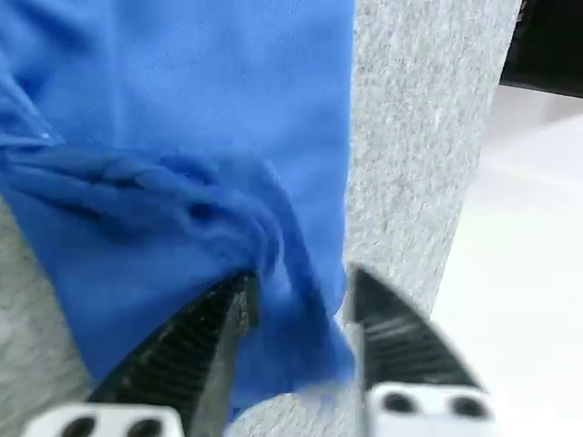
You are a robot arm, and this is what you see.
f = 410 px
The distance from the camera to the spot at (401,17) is 20.8 cm.
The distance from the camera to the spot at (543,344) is 78.8 cm.
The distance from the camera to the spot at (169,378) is 8.4 cm.
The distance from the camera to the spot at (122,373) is 8.2 cm.
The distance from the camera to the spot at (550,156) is 114.7 cm.
